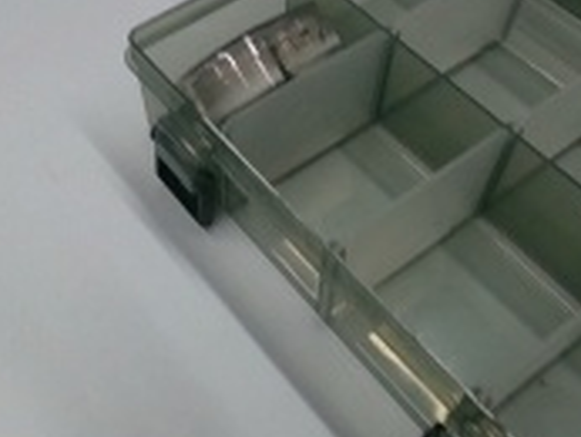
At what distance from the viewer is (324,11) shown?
24.2cm

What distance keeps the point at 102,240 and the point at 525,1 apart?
16.6cm

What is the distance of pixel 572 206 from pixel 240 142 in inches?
3.60

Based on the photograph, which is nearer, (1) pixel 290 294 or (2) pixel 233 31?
(1) pixel 290 294

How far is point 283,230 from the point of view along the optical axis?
0.202 meters

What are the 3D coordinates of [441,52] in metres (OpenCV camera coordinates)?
(0.050, -0.055, 0.258)

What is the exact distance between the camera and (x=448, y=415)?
6.86 inches

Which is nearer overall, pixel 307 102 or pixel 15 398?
pixel 15 398

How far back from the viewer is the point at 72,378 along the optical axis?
8.01 inches

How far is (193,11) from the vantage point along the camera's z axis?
23.1 centimetres

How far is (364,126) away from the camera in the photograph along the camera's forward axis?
253mm

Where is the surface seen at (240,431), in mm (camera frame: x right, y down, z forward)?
(-14, 59, 197)

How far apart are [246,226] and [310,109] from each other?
0.040 meters

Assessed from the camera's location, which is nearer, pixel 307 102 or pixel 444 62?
pixel 307 102

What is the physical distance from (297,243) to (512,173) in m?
0.066

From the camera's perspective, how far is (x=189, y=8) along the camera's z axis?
0.757ft

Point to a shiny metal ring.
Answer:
(260, 52)

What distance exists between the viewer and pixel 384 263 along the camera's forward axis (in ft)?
0.700
